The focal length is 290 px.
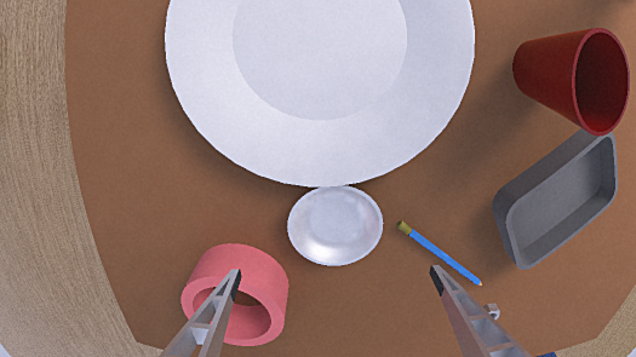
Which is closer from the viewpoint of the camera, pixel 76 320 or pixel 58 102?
pixel 58 102

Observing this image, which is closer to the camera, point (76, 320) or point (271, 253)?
point (271, 253)

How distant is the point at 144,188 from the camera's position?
245 millimetres

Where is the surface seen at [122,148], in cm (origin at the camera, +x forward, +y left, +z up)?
(23.0, 18.0, 3.0)

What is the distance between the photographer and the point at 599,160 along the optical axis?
223mm

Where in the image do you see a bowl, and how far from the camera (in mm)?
(334,225), 253 mm

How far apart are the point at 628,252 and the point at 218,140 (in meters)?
0.615

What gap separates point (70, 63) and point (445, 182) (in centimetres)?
36.6

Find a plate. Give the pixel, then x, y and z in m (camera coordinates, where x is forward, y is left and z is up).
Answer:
(320, 68), at (0.202, -0.002, 0.079)

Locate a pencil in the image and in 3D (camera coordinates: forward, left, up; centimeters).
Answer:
(436,252), at (26.1, -11.4, -7.0)

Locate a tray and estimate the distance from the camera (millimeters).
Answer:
(559, 199), 242 millimeters

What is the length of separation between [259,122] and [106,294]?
5.096 feet

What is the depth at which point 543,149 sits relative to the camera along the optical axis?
0.225 meters

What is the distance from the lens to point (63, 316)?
4.285 feet

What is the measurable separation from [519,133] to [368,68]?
150 mm

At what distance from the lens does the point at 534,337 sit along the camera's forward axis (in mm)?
346

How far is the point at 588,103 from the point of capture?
157 millimetres

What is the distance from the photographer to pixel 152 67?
20.3cm

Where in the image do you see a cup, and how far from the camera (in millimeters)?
(595,76), 148 millimeters

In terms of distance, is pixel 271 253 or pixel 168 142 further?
pixel 271 253

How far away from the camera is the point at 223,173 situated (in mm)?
239

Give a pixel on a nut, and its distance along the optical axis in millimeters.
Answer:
[492, 309], 293 millimeters

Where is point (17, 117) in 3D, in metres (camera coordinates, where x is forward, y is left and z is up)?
(0.792, 1.319, 0.289)
